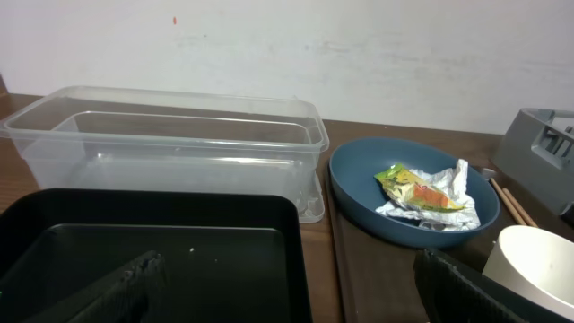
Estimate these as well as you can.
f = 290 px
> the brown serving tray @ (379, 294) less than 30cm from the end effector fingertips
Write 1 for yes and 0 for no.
1
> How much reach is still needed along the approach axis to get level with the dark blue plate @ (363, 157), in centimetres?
32.2cm
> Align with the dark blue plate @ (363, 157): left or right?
Right
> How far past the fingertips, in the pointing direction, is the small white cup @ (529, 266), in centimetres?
10.7cm
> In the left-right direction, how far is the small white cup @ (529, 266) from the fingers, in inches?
7.9in right
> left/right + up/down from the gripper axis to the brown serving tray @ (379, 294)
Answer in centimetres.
8.5cm right / 15.7cm down
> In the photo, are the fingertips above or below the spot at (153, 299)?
Above
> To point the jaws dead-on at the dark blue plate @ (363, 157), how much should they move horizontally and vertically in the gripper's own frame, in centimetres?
11.0cm right / 11.3cm down
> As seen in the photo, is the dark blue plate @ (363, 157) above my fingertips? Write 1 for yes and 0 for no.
1
